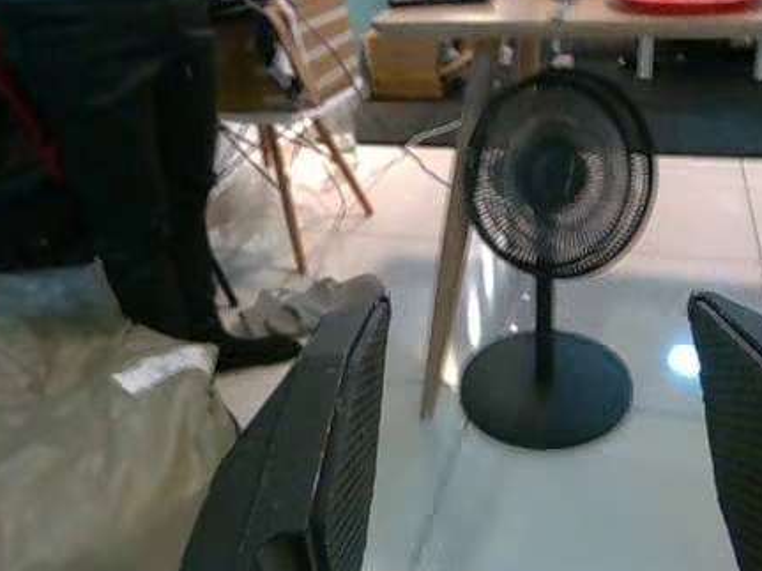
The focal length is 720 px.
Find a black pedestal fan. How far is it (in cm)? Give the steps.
Location: (561, 151)
Endpoints: (555, 448), (561, 70)
Apparent size = sqrt((561 - 555)^2 + (448 - 70)^2) = 378 px
Real size ≈ 58.9 cm
Distance = focal length * real size / apparent size = 720 * 58.9 / 378 = 112.2 cm
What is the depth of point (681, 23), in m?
0.84
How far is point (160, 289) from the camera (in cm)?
113.4
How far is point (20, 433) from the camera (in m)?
0.82
